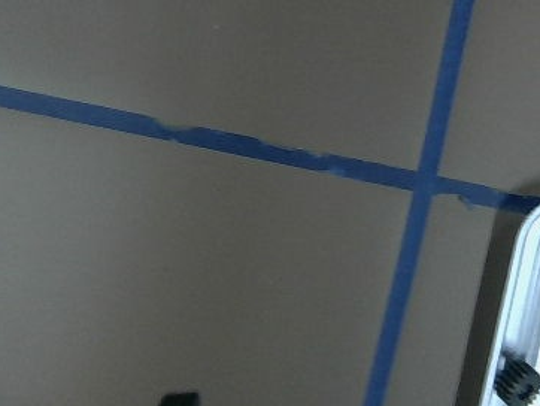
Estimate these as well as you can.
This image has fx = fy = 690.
narrower than 0.04 metres, the small black toothed gear @ (518,385)? Return a boolean.
True
How far off is the small black toothed gear @ (518,385) from whoever took this picture, in m?
I'd estimate 0.333 metres.
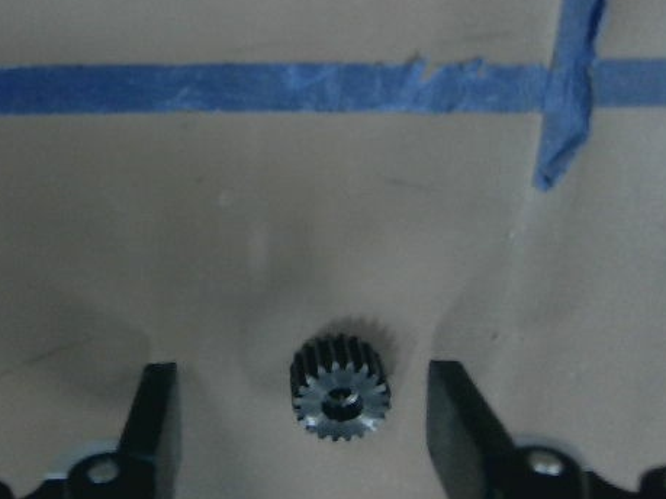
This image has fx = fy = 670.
How far off is the small toothed metal bearing gear from whoever took this picture, in m?
I'd estimate 0.153 metres.
